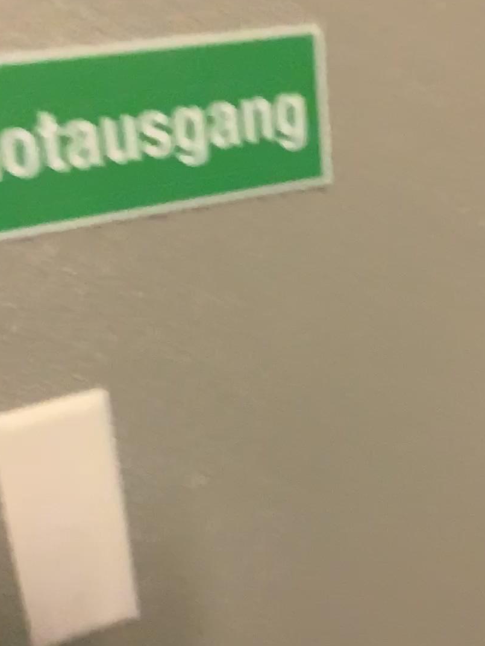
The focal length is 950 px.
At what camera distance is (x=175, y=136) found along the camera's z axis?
70cm

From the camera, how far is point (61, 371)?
0.72m

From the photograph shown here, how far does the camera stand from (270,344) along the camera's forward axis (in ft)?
2.57

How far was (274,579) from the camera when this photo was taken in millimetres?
851

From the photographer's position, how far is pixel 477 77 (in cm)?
78

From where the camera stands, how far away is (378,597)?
35.6 inches

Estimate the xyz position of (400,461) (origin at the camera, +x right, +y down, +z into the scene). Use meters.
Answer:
(0.14, 0.13, 0.86)

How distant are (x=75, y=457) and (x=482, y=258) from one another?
0.39 metres

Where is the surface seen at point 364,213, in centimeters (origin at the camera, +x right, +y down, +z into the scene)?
(10, -9, 78)

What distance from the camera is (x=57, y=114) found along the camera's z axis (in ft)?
2.16

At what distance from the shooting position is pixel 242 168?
0.73 m

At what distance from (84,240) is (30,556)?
0.82ft

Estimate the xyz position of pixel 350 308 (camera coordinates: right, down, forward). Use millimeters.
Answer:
(92, -12, 800)

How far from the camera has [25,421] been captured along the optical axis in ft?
2.34

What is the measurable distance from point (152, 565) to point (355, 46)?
1.47 ft

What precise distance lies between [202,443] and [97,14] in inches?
13.4
